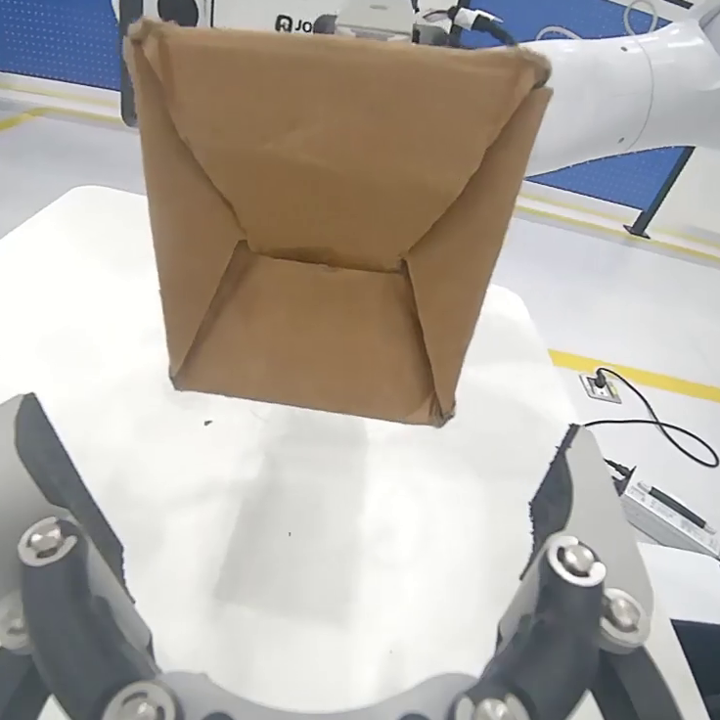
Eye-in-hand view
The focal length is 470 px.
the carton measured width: 7.9 cm
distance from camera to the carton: 10.3 cm
